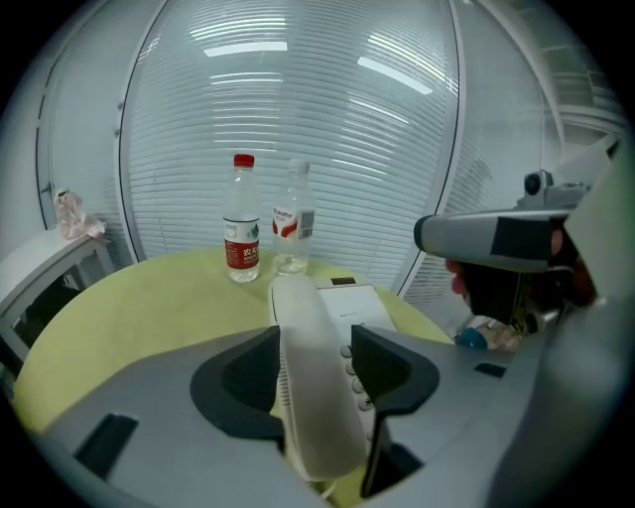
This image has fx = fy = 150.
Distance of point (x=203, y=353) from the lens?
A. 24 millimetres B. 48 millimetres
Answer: B. 48 millimetres
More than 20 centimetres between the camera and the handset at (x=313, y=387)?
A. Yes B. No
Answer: B. No
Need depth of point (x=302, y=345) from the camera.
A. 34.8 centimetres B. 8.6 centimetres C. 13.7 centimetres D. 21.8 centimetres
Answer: C. 13.7 centimetres
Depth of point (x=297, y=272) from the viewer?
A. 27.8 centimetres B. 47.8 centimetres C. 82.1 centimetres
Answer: A. 27.8 centimetres
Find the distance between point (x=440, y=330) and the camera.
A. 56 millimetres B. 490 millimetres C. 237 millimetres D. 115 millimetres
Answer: C. 237 millimetres
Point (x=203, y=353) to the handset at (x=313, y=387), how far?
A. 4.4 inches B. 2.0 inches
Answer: A. 4.4 inches
